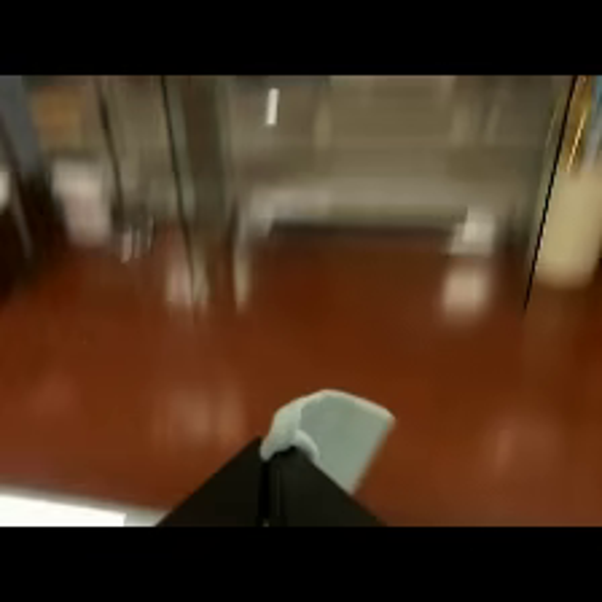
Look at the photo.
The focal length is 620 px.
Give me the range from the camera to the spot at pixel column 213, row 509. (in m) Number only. 0.139
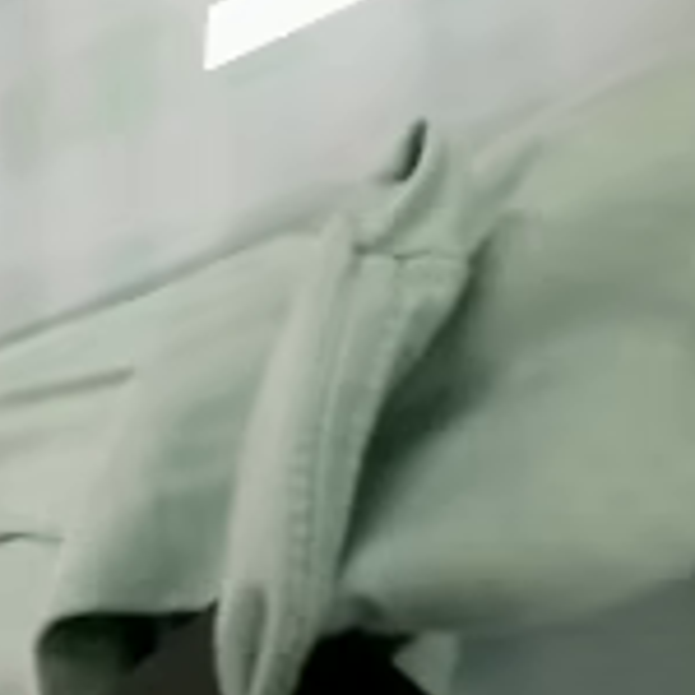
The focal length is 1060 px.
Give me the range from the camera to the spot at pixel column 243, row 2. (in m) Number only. 0.332
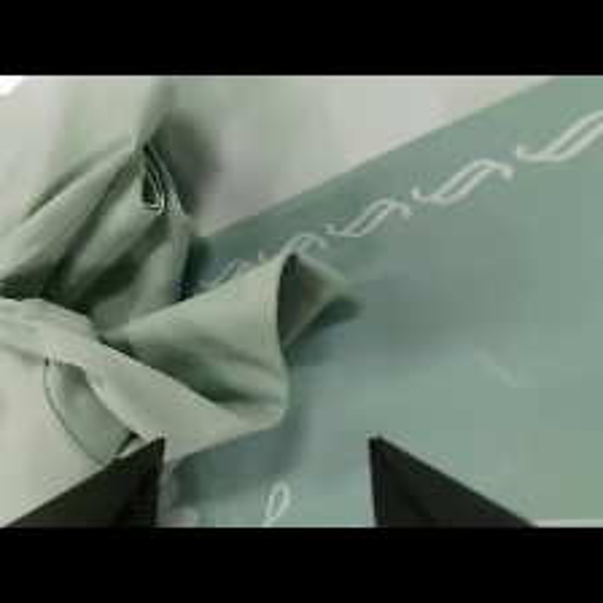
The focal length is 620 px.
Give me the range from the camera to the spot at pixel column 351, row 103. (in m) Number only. 0.213
